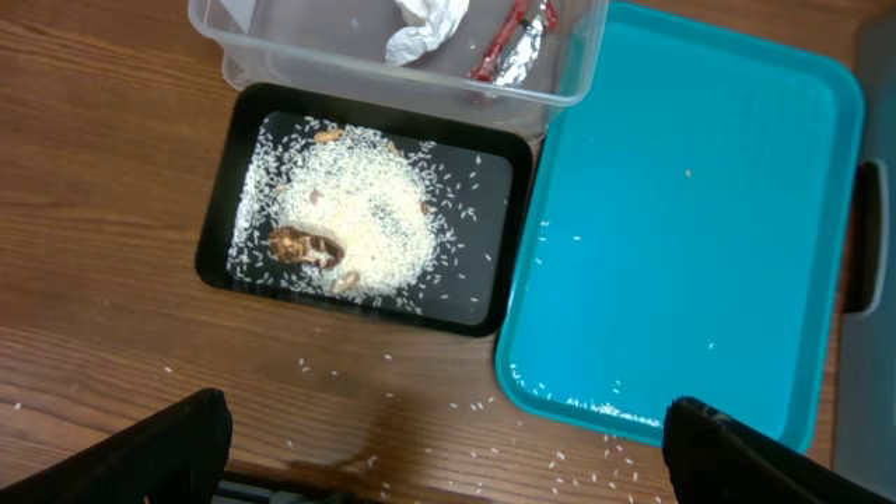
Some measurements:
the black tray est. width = 7 inches
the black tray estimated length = 11 inches
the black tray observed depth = 17 inches
